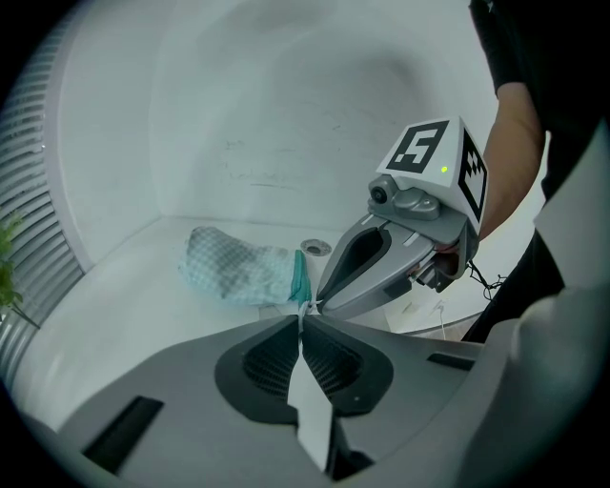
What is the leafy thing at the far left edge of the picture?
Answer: It is a green plant, only partly in view.
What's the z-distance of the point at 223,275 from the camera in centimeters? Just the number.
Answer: 16.9
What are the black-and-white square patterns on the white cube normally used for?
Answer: Tracking position and orientation by camera
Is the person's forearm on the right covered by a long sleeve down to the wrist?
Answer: No, the forearm is bare.
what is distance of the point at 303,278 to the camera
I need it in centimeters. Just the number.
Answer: 21.1
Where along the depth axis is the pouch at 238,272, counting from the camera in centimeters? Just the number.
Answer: 19.1
